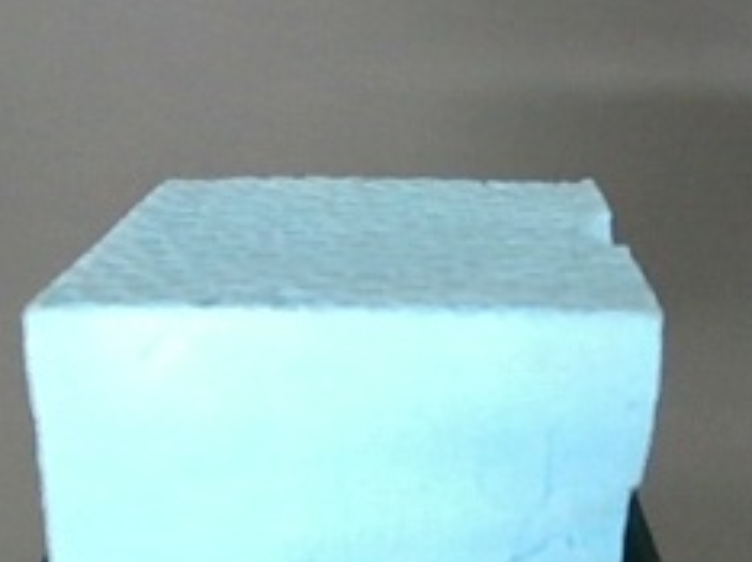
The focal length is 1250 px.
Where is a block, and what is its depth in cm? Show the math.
Location: (342, 412)
Edge pixels: (46, 521), (621, 521)
Apparent size = 621 − 46 = 575 px
True size ≈ 5.4 cm
Depth = focal length × true size ÷ apparent size = 1250 × 5.4 ÷ 575 = 11.7 cm
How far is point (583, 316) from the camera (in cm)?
11.3
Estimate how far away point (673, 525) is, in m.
0.431
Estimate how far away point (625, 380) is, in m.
0.115
